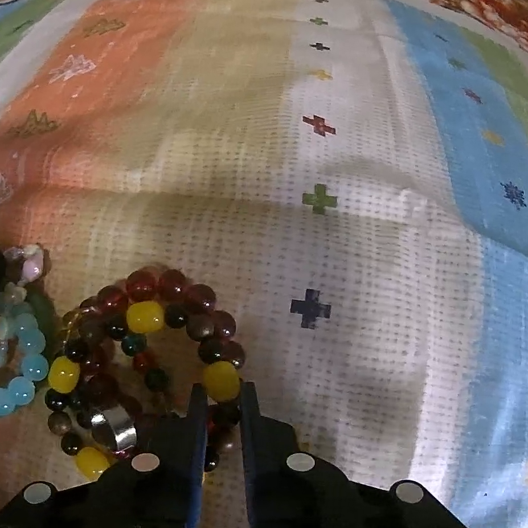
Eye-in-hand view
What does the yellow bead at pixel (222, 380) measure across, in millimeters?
13 mm or so.
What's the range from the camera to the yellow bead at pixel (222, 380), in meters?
Around 0.120 m.
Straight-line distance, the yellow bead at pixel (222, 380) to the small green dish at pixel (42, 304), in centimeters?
They're about 9.4 cm apart.
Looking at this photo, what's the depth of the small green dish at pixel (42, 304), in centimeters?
Roughly 14.8 cm.
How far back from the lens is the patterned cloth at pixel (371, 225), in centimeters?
The depth is 15.1 cm.
